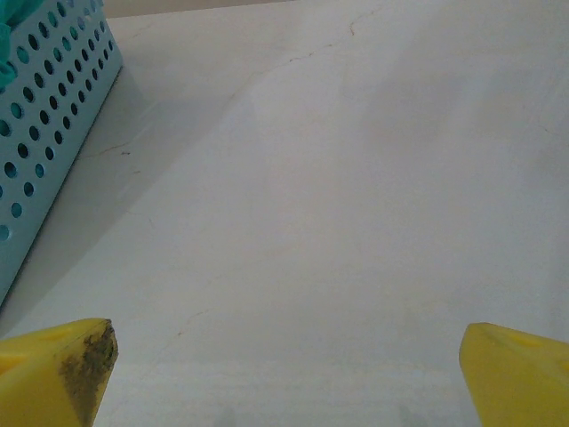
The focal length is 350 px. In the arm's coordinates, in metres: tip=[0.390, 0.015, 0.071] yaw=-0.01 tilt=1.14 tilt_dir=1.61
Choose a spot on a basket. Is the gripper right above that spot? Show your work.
Basket: pixel (66, 60)
Spot straight below the gripper: (302, 388)
Error right in the picture ≈ -0.150 m
Error up in the picture ≈ 0.193 m
Picture right, in the arm's axes = (cos(yaw), sin(yaw)) = (cos(-0.01), sin(-0.01)) = (1.000, -0.010)
Picture up, in the arm's axes = (-sin(yaw), cos(yaw)) = (0.010, 1.000)
Move = error right × picture right + error up × picture up = -0.150 × (1.000, -0.010) + 0.193 × (0.010, 1.000) = (-0.148, 0.195) m
Target = tip + move = (0.390, 0.015) + (-0.148, 0.195) = (0.242, 0.210) m
Length of the move = √((-0.148)² + 0.195²) = 0.245 m
Lined up (within 0.02 m)? 0.245 ≥ 0.02, so no
